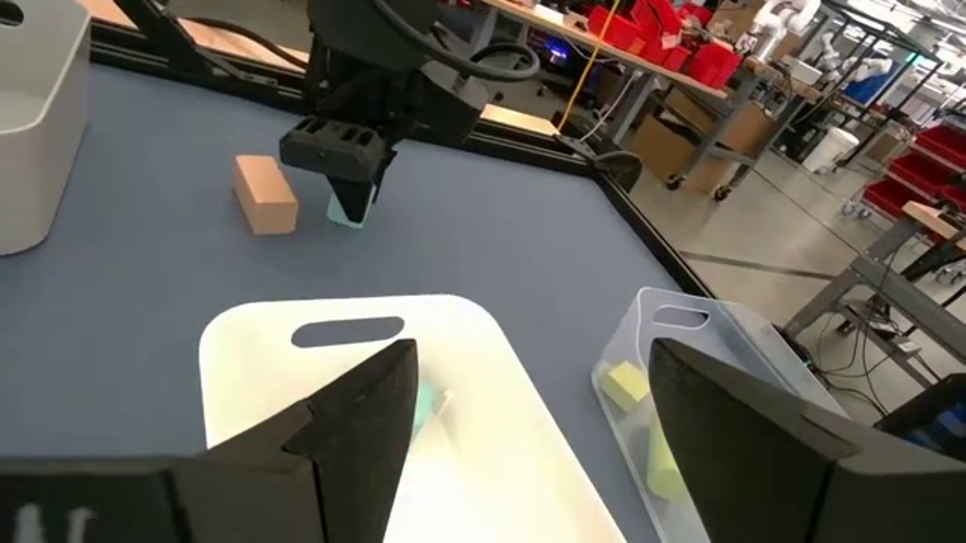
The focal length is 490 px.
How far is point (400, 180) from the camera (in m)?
0.48
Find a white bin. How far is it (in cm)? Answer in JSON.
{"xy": [839, 142], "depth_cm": 458.0}
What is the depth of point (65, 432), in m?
0.21
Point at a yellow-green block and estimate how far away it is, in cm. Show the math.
Location: (625, 385)
Edge pixels: (612, 371), (642, 401)
Size in pixels = √((642 − 612)² + (401 − 371)²) = 42 px
True size ≈ 2.9 cm
Depth = focal length × true size ÷ size in pixels = 490 × 2.9 ÷ 42 = 33.8 cm
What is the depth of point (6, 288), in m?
0.25
